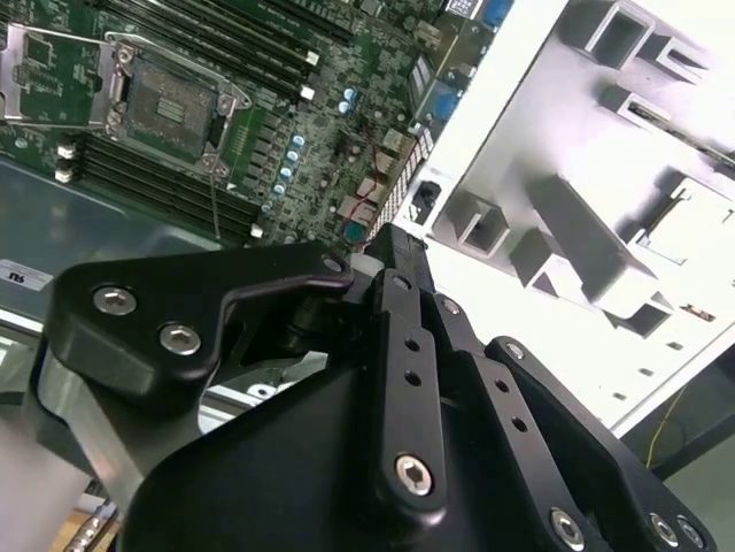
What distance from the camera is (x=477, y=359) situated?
3.84 inches

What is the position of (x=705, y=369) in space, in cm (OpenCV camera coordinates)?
(116.8, 33.0, 154.4)

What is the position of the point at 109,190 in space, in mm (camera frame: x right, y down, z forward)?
(-204, -66, 359)

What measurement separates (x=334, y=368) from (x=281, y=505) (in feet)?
0.108

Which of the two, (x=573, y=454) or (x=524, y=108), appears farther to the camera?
(x=524, y=108)

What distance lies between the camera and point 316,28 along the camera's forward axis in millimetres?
293

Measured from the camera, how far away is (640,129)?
0.333m

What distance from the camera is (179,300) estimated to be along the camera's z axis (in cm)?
7.8

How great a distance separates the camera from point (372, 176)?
1.064 feet

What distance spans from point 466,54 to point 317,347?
15.7 centimetres

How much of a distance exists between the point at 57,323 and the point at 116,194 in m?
0.340

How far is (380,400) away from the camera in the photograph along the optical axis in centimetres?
7.3

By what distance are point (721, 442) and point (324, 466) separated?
222.4 centimetres

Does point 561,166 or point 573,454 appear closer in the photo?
point 573,454

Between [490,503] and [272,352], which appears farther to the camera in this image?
[272,352]

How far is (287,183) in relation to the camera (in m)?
0.353

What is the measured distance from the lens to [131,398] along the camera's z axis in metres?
0.067

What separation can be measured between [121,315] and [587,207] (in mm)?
307

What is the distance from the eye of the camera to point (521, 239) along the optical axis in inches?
15.18

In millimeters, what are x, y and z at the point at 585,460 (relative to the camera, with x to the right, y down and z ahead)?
(45, 38, 92)

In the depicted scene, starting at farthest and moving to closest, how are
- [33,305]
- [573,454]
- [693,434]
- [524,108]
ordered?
[693,434] > [524,108] > [33,305] > [573,454]

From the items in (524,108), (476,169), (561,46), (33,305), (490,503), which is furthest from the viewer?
(476,169)
